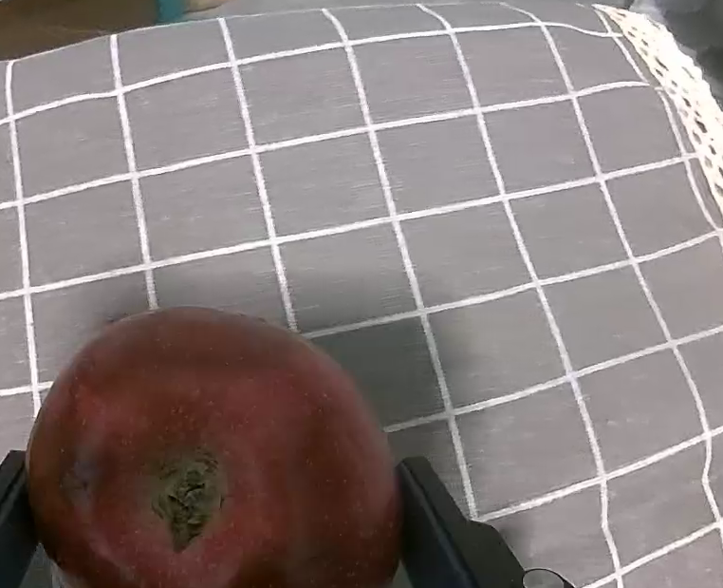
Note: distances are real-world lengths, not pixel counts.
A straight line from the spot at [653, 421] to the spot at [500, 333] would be 5.9 cm long.
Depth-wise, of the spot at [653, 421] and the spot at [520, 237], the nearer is the spot at [653, 421].
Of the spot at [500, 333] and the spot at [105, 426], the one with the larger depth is the spot at [500, 333].
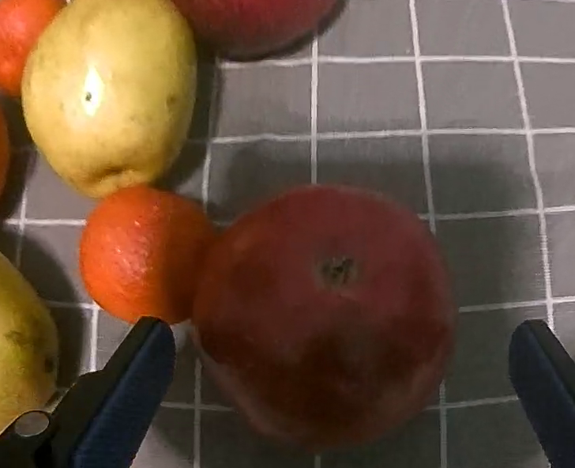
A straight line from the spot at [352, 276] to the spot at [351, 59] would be 11.0 cm long.
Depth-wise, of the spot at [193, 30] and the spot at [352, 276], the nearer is the spot at [352, 276].
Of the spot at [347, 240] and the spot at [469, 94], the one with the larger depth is the spot at [469, 94].
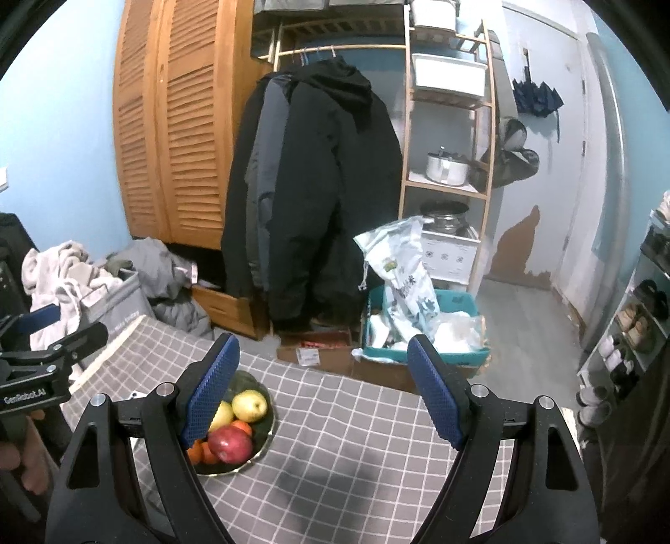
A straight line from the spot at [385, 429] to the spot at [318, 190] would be 56.1 cm long.
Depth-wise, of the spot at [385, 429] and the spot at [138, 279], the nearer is the spot at [385, 429].
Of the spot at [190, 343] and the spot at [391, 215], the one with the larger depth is the spot at [391, 215].
